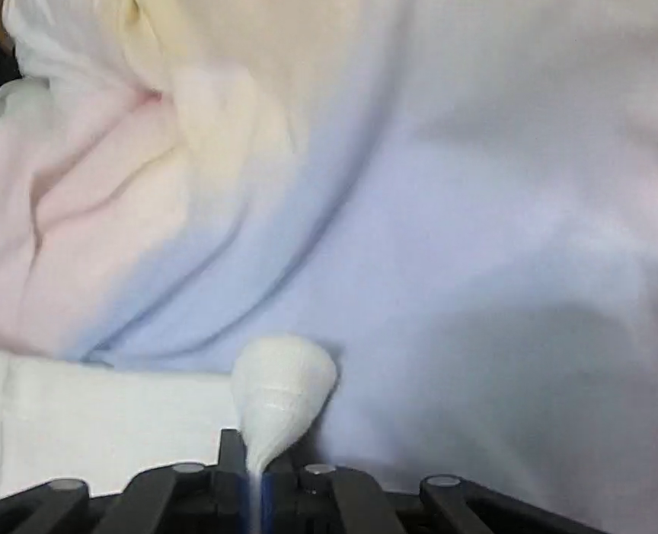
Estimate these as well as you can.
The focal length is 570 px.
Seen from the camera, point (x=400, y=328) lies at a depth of 6 in.
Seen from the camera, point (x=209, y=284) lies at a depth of 8 in.
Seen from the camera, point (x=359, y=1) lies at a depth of 7 in.
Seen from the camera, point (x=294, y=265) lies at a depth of 7 in.
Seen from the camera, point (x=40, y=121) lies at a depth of 14 in.
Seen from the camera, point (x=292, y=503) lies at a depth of 4 in.
